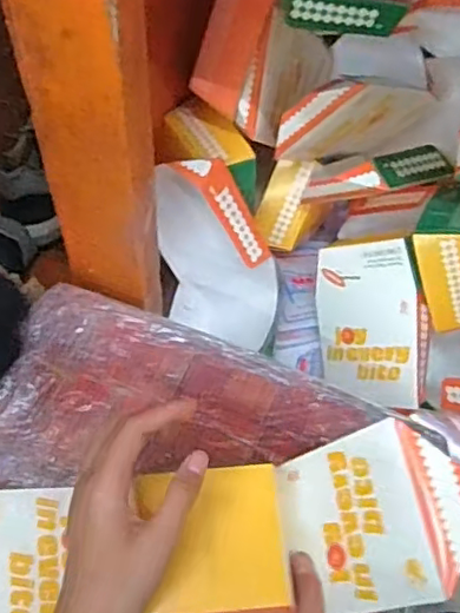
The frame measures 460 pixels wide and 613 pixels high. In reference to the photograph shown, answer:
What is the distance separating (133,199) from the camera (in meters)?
0.517

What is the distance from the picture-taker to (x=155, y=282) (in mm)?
627

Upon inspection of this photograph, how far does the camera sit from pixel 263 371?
1.872ft

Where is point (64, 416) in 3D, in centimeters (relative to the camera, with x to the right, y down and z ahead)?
(-13.3, 9.0, 54.3)

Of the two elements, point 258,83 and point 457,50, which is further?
point 457,50

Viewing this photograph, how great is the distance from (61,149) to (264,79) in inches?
8.02

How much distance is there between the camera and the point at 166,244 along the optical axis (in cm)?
71.1

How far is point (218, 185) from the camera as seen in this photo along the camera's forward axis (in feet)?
2.039

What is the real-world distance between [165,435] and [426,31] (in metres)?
0.495

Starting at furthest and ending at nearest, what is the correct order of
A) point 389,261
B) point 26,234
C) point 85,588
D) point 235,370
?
1. point 26,234
2. point 389,261
3. point 235,370
4. point 85,588

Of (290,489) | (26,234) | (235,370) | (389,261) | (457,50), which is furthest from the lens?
(26,234)

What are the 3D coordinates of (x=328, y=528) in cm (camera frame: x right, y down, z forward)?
(6.3, 14.4, 43.3)

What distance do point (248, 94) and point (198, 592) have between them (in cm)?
41.2

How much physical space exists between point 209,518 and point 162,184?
1.157 feet

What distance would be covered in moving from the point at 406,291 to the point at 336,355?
0.095m

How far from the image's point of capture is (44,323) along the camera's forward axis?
576 millimetres

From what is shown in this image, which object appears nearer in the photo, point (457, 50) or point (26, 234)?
point (457, 50)

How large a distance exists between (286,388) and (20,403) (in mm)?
215

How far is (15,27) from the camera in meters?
0.437

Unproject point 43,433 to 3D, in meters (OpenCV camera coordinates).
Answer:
(-0.149, 0.102, 0.534)

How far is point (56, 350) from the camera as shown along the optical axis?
56.8 cm

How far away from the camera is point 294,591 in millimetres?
422

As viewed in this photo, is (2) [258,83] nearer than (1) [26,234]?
Yes
